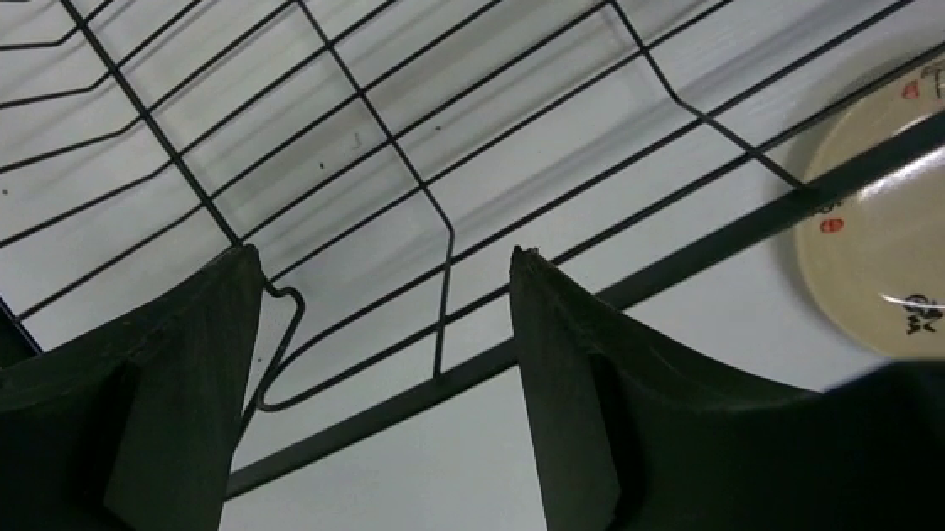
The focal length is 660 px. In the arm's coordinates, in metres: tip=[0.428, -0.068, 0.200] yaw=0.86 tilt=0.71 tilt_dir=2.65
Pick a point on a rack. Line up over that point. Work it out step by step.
Rack: pixel (381, 27)
Going straight down, the gripper lands at: (465, 151)
Error right in the picture ≈ -0.041 m
Error up in the picture ≈ 0.061 m
Picture right, in the arm's axes = (cos(yaw), sin(yaw)) = (cos(0.86), sin(0.86)) = (0.652, 0.758)
Picture up, in the arm's axes = (-sin(yaw), cos(yaw)) = (-0.758, 0.652)
Move = error right · picture right + error up · picture up = -0.041 · (0.652, 0.758) + 0.061 · (-0.758, 0.652) = (-0.073, 0.009) m
New position = tip + move = (0.428, -0.068) + (-0.073, 0.009) = (0.355, -0.059) m
Length of the move = √((-0.073)² + 0.009²) = 0.074 m
Lined up before moving (within 0.02 m)? 0.074 ≥ 0.02, so no
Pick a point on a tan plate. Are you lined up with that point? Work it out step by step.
Tan plate: pixel (871, 248)
Going straight down, the gripper lands at: (465, 151)
Error right in the picture ≈ 0.192 m
Error up in the picture ≈ -0.043 m
Picture right, in the arm's axes = (cos(yaw), sin(yaw)) = (cos(0.86), sin(0.86)) = (0.652, 0.758)
Picture up, in the arm's axes = (-sin(yaw), cos(yaw)) = (-0.758, 0.652)
Move = error right · picture right + error up · picture up = 0.192 · (0.652, 0.758) + (-0.043) · (-0.758, 0.652) = (0.158, 0.117) m
New position = tip + move = (0.428, -0.068) + (0.158, 0.117) = (0.586, 0.049) m
Length of the move = √(0.158² + 0.117²) = 0.197 m
Lined up (within 0.02 m)? 0.197 ≥ 0.02, so no
